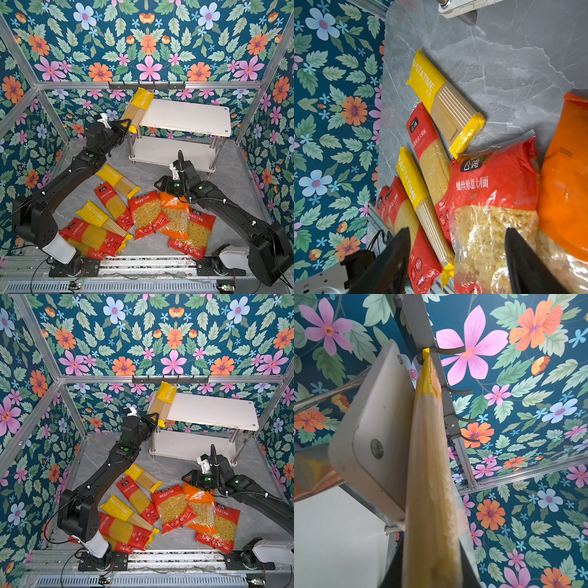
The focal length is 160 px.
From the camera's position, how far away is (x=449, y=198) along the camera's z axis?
0.935 ft

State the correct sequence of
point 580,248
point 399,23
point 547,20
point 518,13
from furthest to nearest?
1. point 399,23
2. point 518,13
3. point 547,20
4. point 580,248

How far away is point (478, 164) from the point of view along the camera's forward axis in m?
0.23

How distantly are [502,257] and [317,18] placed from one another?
31.29 inches

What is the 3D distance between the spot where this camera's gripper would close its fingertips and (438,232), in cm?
26.7

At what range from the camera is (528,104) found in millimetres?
230

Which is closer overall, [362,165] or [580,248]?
[580,248]

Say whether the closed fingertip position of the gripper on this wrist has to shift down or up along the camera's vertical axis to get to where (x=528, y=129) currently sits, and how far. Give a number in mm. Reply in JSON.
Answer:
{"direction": "up", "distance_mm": 73}

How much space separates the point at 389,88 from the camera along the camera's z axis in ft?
1.98

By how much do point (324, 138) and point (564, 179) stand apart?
711mm

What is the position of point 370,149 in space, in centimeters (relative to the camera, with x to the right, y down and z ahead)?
(-29.6, 0.7, 72.4)

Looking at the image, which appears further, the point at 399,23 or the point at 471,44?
the point at 399,23

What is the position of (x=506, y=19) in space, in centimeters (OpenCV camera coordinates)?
(10.7, -19.4, 25.7)

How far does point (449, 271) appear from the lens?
312 millimetres

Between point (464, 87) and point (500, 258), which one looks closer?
point (500, 258)

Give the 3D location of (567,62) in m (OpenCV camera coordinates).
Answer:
(0.159, -0.099, 0.193)

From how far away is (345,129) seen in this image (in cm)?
65.7

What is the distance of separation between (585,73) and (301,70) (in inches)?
28.87

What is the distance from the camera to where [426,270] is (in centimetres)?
32.5

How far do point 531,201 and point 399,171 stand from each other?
375 mm

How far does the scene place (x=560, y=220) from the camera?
0.16 meters

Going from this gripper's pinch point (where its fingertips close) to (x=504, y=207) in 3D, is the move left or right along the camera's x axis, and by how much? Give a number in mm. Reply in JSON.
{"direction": "right", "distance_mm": 66}

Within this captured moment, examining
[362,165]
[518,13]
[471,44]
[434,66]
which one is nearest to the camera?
[518,13]

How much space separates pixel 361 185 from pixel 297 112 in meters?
0.33

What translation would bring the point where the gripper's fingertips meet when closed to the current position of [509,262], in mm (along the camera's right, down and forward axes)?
(30, 10, -8)

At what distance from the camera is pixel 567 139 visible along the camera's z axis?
16.3 centimetres

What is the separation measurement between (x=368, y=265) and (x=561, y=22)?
58.6 centimetres
